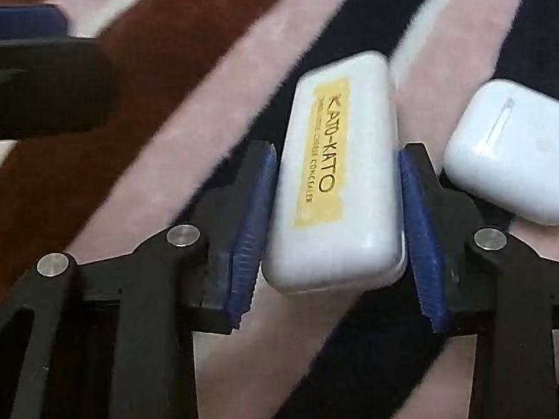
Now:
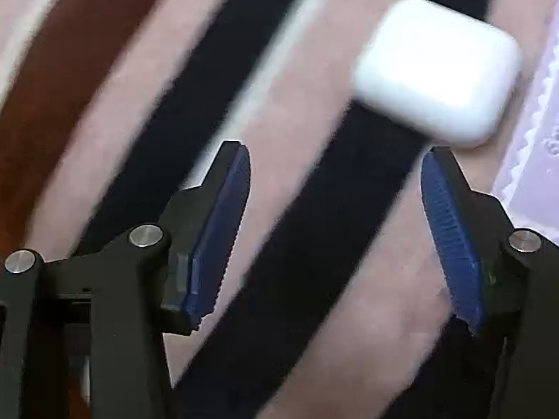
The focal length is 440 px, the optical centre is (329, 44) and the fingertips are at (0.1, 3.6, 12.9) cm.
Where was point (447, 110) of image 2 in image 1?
[538, 189]
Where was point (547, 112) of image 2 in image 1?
out of view
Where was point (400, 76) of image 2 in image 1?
[493, 155]
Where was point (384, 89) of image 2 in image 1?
[478, 167]
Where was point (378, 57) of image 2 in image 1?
[470, 136]
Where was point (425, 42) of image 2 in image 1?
[516, 122]
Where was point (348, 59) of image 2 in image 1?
[438, 137]
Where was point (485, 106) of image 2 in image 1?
out of view
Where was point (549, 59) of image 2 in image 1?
out of view
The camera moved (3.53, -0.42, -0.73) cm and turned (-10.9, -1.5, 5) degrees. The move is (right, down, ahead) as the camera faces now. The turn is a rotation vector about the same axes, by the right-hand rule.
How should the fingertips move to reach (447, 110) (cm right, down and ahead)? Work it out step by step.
Match in image 1: (538, 189)
Lens distortion: too large to triangulate
Estimated depth: about 13.0 cm
Right of the camera = (x - centre x) * depth / focal length = (447 - 329) * 13.0 / 440 = 3.5 cm
Down from the camera = (y - centre y) * depth / focal length = (110 - 44) * 13.0 / 440 = 1.9 cm
Offset = (right, down, depth) - fingertips = (3.5, 1.9, 13.0) - (0.1, 3.6, 12.9) = (3.4, -1.7, 0.1) cm
Between the fingers? maybe
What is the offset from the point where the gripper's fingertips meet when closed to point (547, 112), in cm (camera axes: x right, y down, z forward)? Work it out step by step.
Match in image 1: out of view, so can't triangulate
Estimated depth: about 11.0 cm
Right of the camera: about 6.1 cm
Down from the camera: about 1.9 cm
Offset = (right, down, depth) - fingertips = (6.1, 1.9, 11.0) - (0.1, 3.6, 12.9) = (6.0, -1.7, -1.9) cm
Between the fingers? no
